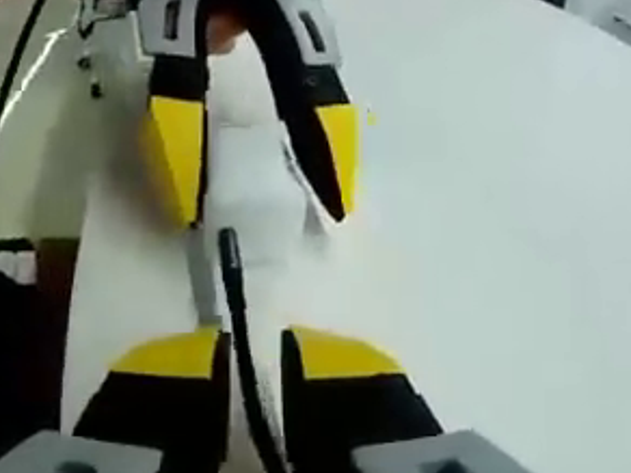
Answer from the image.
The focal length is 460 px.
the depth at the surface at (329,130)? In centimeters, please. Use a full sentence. Along the camera's viewing axis, the surface at (329,130) is 19.2 cm out.
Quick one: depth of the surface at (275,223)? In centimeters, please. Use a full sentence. The depth of the surface at (275,223) is 17.2 cm.
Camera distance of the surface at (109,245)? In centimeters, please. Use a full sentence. The estimated depth of the surface at (109,245) from the camera is 17.2 cm.
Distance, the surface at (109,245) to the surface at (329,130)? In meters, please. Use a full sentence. The direct distance between the surface at (109,245) and the surface at (329,130) works out to 0.104 m.
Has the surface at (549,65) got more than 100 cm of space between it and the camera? no
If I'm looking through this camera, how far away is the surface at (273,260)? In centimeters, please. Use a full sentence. The estimated depth of the surface at (273,260) from the camera is 18.4 cm.
